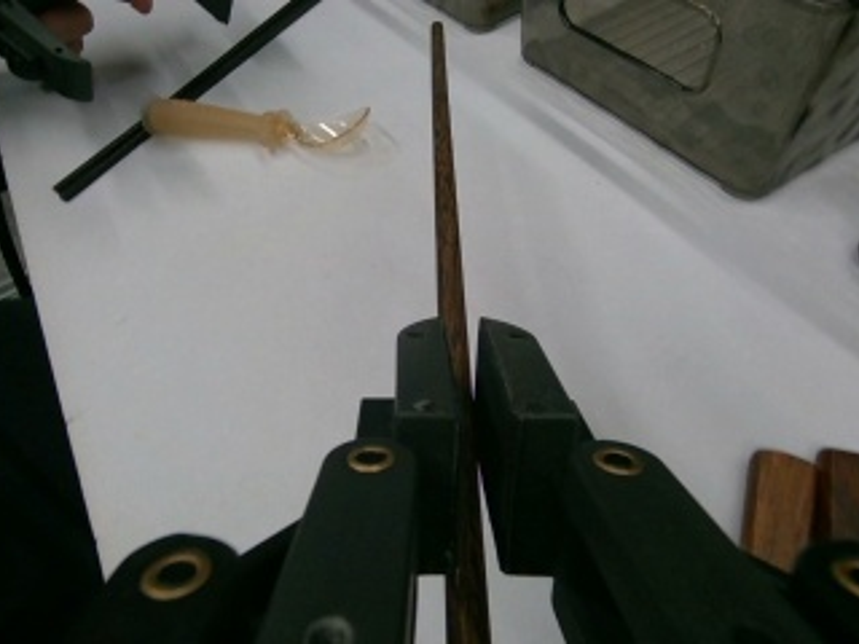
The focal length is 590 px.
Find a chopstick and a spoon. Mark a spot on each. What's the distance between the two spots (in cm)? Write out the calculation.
Chopstick: at (76, 181), depth ≈ 30.0 cm
Spoon: at (175, 116), depth ≈ 30.0 cm
Difference in the image plane ≈ 6.1 cm
Depth difference = 30.0 - 30.0 = 0.0 cm
Distance = √(difference in the image plane² + depth difference²) = √(6.1² + 0.0²) = 6.1 cm
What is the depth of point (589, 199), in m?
0.241
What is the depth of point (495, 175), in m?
0.258
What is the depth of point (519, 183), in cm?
25.3
